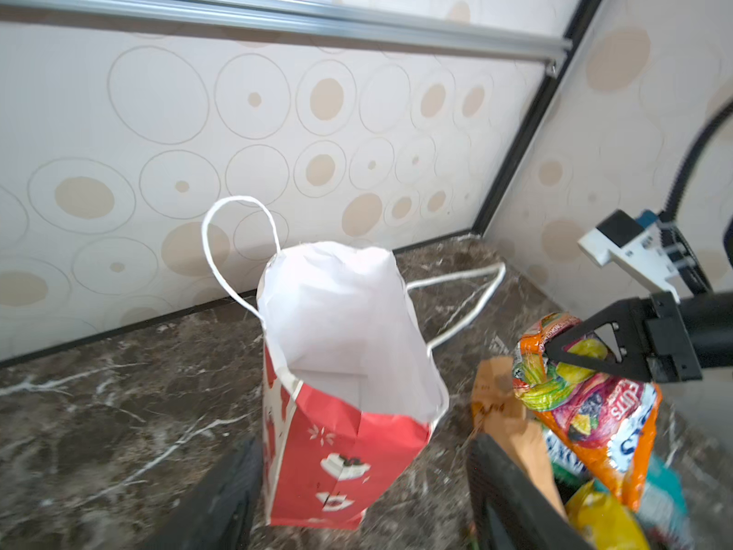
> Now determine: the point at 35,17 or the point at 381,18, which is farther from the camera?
point at 381,18
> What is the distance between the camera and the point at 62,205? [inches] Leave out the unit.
15.2
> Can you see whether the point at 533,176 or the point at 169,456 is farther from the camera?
point at 533,176
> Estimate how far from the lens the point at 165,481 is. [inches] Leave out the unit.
14.9
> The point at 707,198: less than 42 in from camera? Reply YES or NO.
YES
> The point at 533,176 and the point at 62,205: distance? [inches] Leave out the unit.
36.6
